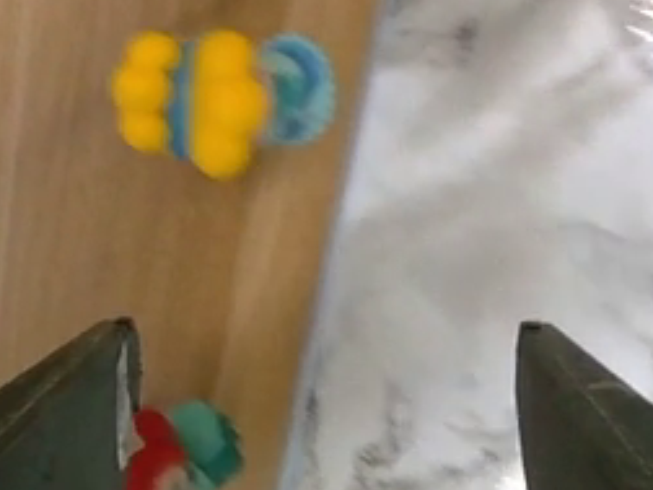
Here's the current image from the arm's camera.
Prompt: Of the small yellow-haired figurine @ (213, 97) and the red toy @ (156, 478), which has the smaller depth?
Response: small yellow-haired figurine

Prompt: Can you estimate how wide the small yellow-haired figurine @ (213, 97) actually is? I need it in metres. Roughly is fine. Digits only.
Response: 0.03

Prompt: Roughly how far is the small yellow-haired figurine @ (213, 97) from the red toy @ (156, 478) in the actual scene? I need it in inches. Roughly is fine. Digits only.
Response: 4

